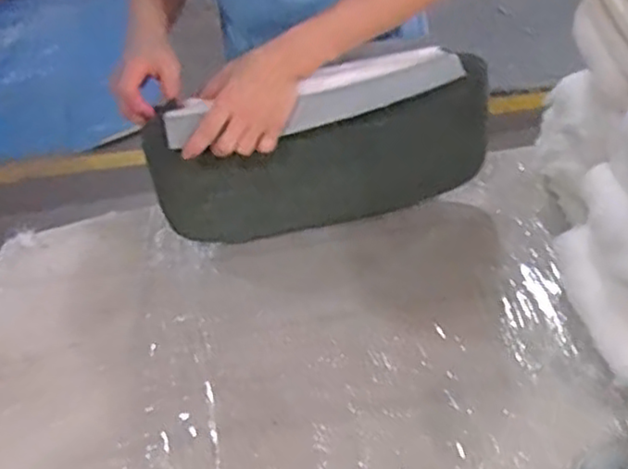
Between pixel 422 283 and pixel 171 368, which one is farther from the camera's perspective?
pixel 422 283

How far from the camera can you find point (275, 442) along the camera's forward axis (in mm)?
725

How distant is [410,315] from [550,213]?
0.262 metres

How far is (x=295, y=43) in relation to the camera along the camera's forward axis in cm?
80.2

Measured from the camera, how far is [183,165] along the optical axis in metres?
0.873

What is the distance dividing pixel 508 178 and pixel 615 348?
0.384 m

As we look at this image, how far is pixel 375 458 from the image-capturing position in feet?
2.346

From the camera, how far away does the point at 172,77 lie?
0.896 metres

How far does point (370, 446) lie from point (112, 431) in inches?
10.93

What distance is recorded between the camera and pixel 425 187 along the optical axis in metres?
0.975

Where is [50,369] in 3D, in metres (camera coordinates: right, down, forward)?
(-0.314, 0.161, 0.829)

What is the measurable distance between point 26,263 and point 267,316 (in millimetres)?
379

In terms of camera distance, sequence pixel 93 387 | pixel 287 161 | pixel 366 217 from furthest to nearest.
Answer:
pixel 366 217
pixel 287 161
pixel 93 387

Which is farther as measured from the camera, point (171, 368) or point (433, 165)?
point (433, 165)

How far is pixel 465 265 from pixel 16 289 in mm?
612

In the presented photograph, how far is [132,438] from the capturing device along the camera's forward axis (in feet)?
2.435

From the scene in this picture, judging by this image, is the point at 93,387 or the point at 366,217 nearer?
the point at 93,387

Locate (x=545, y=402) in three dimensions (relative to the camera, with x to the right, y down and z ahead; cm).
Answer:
(24.3, 17.7, 73.1)

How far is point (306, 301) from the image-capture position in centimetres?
89.6

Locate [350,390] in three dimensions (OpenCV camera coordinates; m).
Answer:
(0.041, 0.176, 0.784)

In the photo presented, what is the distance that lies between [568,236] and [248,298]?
1.317ft

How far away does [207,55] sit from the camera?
113.6 cm

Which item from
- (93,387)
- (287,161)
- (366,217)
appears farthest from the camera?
(366,217)
